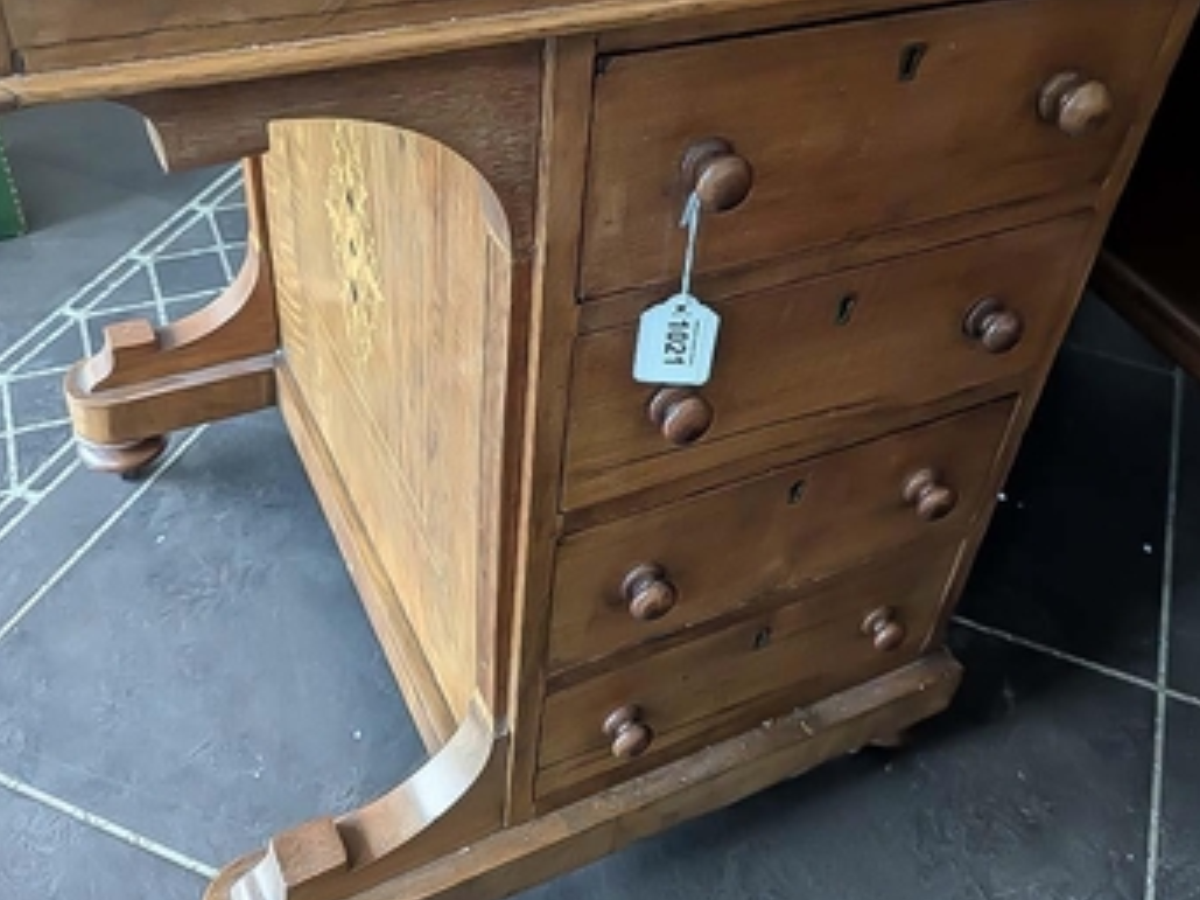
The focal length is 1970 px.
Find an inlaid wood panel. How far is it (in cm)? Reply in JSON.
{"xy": [400, 369], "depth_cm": 131.4}
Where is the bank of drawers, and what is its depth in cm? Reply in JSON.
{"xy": [816, 362], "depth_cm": 116.9}
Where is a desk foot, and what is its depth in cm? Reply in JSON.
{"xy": [568, 828], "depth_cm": 137.5}
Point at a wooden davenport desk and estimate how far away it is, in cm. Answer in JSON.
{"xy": [551, 222], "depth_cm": 100.3}
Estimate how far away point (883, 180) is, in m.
1.087
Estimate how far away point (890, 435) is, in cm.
126.0
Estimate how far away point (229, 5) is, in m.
0.868
